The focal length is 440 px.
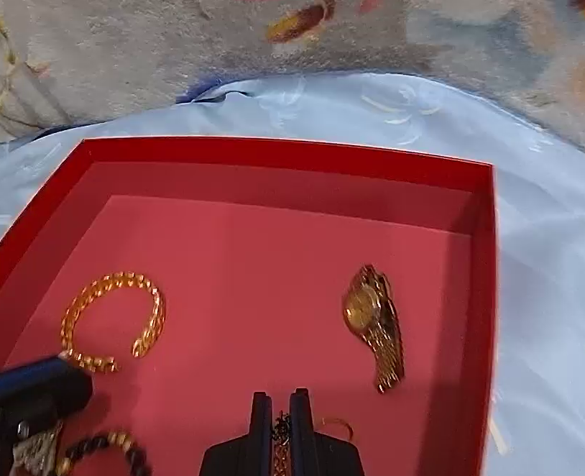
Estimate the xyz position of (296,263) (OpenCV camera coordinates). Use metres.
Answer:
(0.002, 0.013, 0.230)

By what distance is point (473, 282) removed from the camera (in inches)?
7.73

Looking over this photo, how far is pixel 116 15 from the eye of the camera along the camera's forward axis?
0.295 m

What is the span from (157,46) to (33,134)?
0.196 meters

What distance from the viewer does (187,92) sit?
1.142 feet

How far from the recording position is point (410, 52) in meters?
0.255

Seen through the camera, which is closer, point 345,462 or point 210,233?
point 345,462

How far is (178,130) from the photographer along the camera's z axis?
1.042 feet

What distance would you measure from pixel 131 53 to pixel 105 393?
265 millimetres

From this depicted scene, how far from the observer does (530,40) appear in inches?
8.27

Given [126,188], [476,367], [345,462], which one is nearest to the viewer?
[345,462]

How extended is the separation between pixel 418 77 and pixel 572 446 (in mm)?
221

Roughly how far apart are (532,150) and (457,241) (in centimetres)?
7.2

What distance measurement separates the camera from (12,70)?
0.362 metres

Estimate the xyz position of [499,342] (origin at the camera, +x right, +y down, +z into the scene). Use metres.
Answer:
(0.097, 0.046, 0.188)

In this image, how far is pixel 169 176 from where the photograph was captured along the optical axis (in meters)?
0.265

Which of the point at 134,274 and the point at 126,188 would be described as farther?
the point at 126,188

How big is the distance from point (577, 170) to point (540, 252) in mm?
59

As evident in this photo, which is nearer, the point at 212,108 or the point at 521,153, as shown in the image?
the point at 521,153

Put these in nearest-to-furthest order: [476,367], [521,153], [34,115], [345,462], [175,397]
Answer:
1. [345,462]
2. [476,367]
3. [175,397]
4. [521,153]
5. [34,115]

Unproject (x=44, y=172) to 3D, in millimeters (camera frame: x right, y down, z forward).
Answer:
(-209, -62, 334)

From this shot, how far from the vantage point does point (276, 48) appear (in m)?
0.285

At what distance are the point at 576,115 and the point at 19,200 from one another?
0.403 metres
